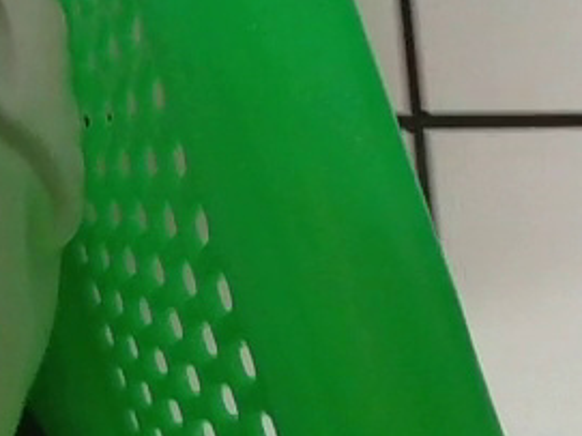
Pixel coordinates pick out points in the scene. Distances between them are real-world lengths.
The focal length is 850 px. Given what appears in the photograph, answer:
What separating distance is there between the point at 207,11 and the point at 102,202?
0.075 metres

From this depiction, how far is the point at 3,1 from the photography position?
0.166m

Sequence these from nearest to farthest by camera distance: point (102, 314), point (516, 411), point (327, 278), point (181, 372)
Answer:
1. point (327, 278)
2. point (181, 372)
3. point (102, 314)
4. point (516, 411)

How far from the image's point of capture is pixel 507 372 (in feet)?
0.570

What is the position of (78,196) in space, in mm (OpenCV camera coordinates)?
(-38, -4, 158)

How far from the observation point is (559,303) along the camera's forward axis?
0.586 ft

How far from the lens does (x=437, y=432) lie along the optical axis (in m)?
0.073

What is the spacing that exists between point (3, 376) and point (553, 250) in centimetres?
11.2

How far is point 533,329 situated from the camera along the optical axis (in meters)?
0.177

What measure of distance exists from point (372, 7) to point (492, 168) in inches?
1.72

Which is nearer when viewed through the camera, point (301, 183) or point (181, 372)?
point (301, 183)

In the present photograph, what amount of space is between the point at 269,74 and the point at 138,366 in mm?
75

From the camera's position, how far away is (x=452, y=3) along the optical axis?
18.8 centimetres

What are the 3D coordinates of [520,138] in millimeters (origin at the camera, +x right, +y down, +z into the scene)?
(51, -18, 185)

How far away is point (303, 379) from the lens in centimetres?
7.6

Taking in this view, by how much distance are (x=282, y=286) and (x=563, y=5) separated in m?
0.145

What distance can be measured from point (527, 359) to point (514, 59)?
6.7 centimetres

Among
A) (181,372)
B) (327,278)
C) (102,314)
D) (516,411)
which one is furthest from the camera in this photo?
(516,411)

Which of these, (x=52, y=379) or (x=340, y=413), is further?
(x=52, y=379)

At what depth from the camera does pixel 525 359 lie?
6.89 inches

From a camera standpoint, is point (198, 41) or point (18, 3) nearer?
point (198, 41)

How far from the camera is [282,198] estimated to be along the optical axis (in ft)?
0.247

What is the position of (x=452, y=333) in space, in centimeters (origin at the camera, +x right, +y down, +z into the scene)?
(1.4, 1.0, 7.1)
